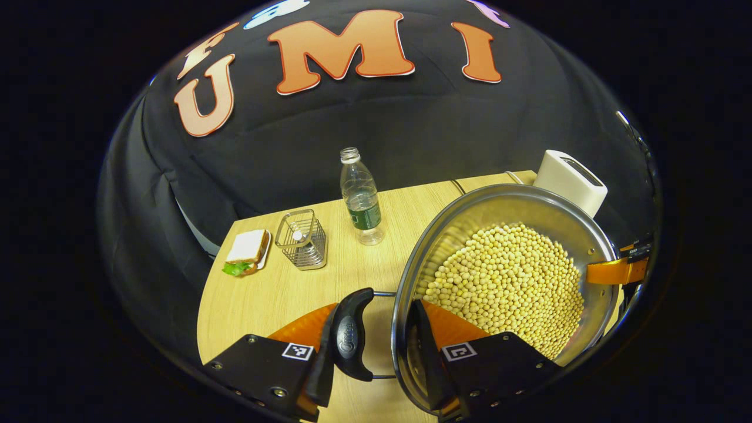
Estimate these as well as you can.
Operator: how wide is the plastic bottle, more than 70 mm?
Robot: no
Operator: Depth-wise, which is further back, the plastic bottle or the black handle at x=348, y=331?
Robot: plastic bottle
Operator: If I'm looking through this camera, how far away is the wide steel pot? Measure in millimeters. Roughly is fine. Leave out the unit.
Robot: 180
